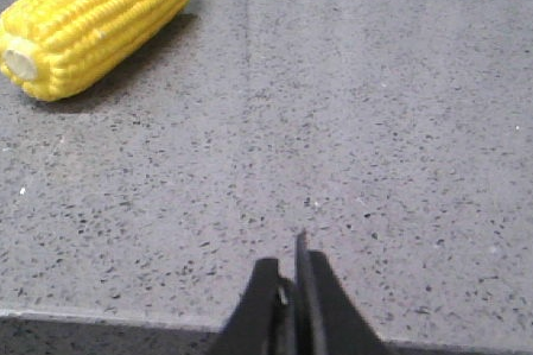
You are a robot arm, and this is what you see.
| the corn fingertip range | 0.198 m |
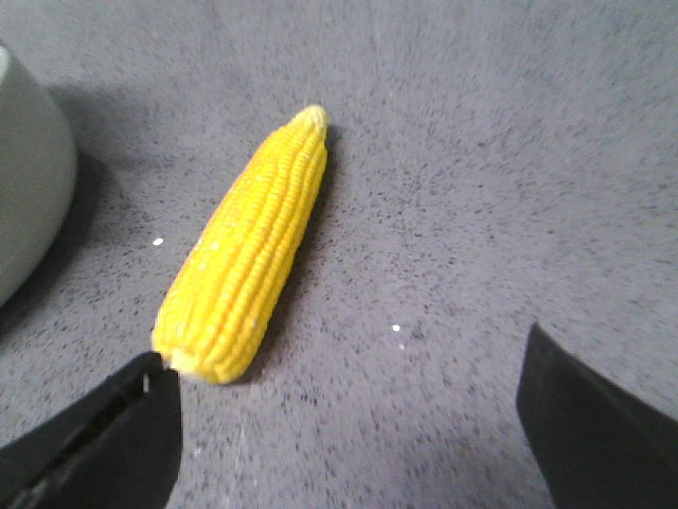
| the corn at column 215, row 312 fingertip range | 0.139 m |
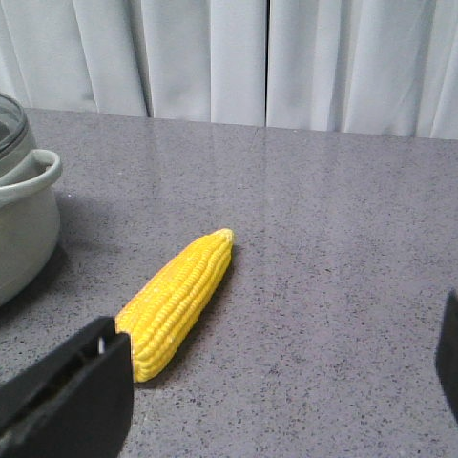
| the corn fingertip range | 0.249 m |
